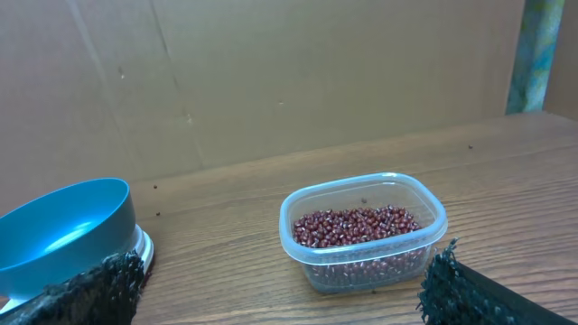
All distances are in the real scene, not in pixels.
**I'd like to know the distance between the point at <330, 227> and the point at <461, 227>.**
164 mm or so.

**Of the point at <225, 230> and the point at <461, 227>, which has the smaller depth?**
The closer one is the point at <461, 227>.

**Is the point at <173, 25> more remote from the camera than the point at <74, 266>?**
yep

**Distance, the point at <74, 266> to the point at <506, 208>?**
It's about 488 mm.

**Say how far the point at <71, 235> is from the point at <225, 230>.**
Roughly 206 mm.

**Could you estimate how far the point at <71, 235> is from the camera?**
Roughly 395 mm from the viewpoint.

**From the camera's point of view, is the point at <506, 208> or the point at <330, 227> farther away?**
The point at <506, 208> is more distant.

